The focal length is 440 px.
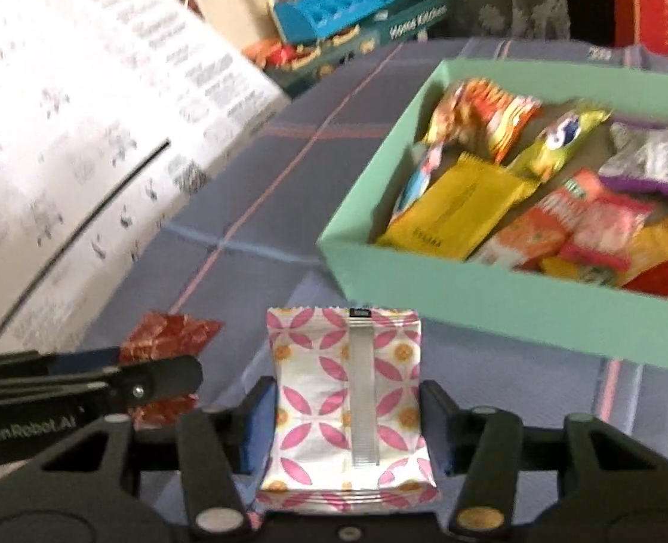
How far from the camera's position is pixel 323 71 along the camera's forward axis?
75.4 centimetres

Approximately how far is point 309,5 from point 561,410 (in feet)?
2.78

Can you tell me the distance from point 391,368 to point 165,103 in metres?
0.55

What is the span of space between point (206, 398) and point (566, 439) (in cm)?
25.1

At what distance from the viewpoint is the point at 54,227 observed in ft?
1.44

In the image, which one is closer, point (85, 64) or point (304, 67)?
point (85, 64)

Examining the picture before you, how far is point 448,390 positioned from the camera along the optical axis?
9.11 inches

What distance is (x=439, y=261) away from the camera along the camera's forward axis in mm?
220

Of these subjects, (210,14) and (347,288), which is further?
(210,14)

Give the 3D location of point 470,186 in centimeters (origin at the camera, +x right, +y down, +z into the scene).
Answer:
(9.5, -6.0, 29.8)

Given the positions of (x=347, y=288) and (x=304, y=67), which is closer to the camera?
(x=347, y=288)

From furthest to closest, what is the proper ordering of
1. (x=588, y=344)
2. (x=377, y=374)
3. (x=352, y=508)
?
(x=588, y=344) > (x=377, y=374) > (x=352, y=508)

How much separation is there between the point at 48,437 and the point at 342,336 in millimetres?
105

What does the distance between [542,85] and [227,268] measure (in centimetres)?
31.8

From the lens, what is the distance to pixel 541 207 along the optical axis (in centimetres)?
26.7

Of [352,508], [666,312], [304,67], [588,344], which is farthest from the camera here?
[304,67]

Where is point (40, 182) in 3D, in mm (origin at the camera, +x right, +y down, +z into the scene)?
(-352, -108, 440)

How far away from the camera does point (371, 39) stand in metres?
0.80

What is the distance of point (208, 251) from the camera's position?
1.277 ft

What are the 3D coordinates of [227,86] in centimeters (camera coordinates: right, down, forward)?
(-16.1, -27.7, 61.3)

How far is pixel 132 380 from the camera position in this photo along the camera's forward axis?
0.493 ft

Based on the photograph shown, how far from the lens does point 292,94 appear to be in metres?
0.74

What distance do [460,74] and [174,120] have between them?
1.234ft
